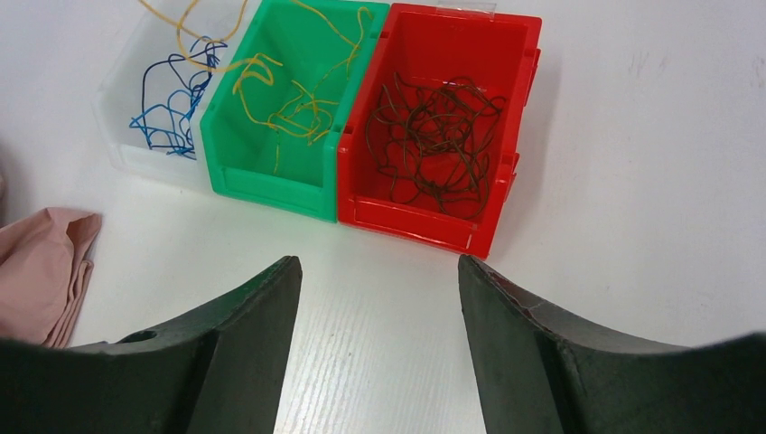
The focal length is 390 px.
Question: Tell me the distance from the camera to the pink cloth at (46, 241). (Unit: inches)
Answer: The pink cloth at (46, 241) is at a depth of 15.1 in.

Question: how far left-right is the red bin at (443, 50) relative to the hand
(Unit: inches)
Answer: To be in line with the red bin at (443, 50), the fingertips should slide 2.1 in to the right.

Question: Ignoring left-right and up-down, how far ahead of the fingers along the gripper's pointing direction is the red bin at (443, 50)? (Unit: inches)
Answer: Ignoring sideways offset, the red bin at (443, 50) is ahead of the fingertips along the gripper's axis by 9.5 in.

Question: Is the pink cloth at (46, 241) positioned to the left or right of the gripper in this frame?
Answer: Horizontally, the pink cloth at (46, 241) is offset from the gripper to the left.

